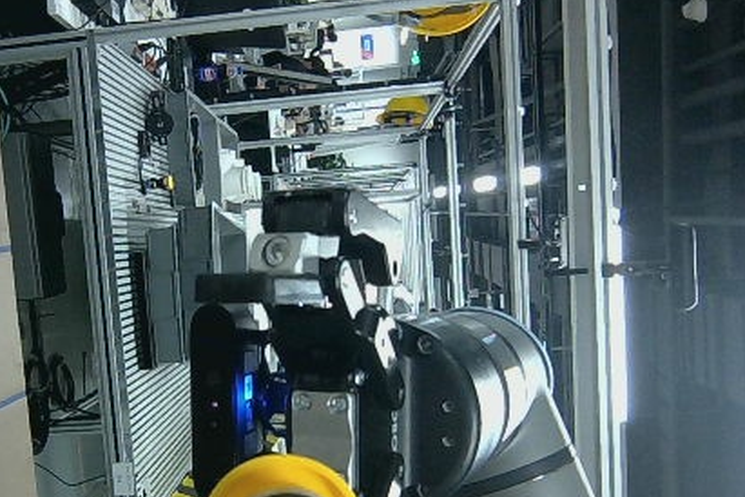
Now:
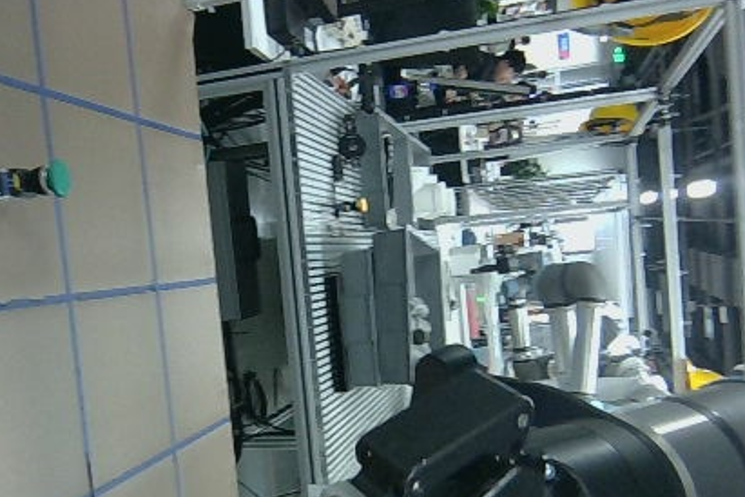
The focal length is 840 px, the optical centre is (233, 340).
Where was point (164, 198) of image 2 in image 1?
out of view
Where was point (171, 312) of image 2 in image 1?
out of view
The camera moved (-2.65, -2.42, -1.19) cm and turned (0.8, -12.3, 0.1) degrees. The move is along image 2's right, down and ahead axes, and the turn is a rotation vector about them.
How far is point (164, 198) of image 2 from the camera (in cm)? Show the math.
Same point in image 1: out of view, so can't triangulate
Depth ~ 106.3 cm
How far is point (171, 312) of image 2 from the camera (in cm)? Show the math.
Same point in image 1: out of view, so can't triangulate
Depth ~ 106.5 cm
